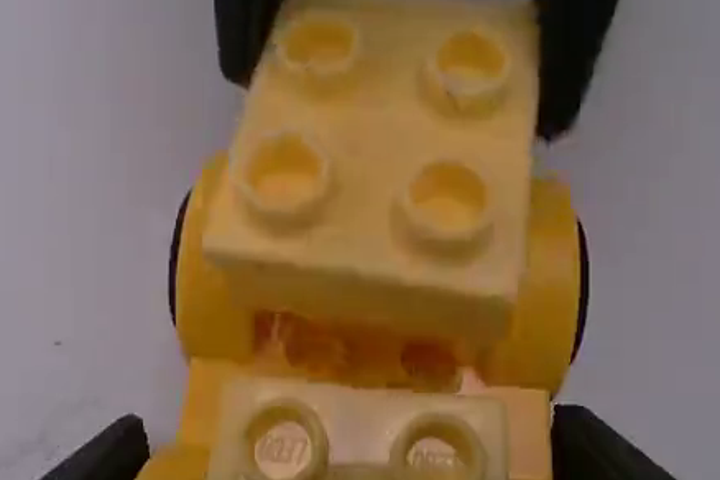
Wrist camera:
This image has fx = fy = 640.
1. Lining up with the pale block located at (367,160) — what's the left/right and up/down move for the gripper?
0.002 metres to the right / 0.048 metres up
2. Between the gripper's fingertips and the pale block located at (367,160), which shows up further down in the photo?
the gripper's fingertips
